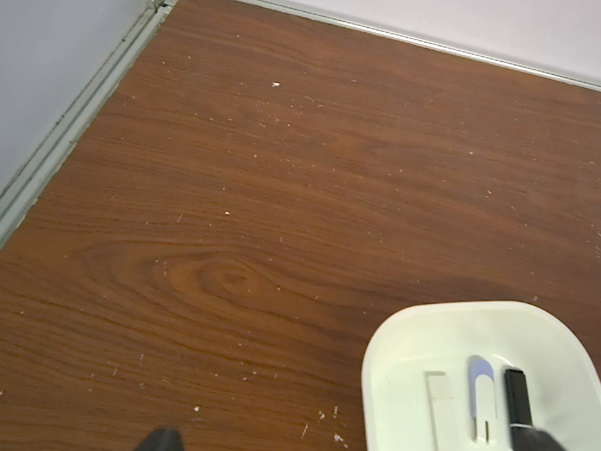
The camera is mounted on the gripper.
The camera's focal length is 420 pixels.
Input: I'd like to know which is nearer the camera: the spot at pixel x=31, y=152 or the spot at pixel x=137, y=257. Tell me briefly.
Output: The spot at pixel x=137, y=257, by the look of it.
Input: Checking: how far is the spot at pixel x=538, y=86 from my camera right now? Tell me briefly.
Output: Depth: 20.3 inches.
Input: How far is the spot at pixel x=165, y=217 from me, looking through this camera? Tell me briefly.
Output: Somewhere near 15.4 inches.
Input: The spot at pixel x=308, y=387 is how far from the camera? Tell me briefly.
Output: Roughly 12.8 inches from the viewpoint.
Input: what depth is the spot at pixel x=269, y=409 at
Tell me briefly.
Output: Estimated at 12.4 inches.
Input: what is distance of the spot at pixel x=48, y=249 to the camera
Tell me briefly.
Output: About 14.7 inches from the camera.
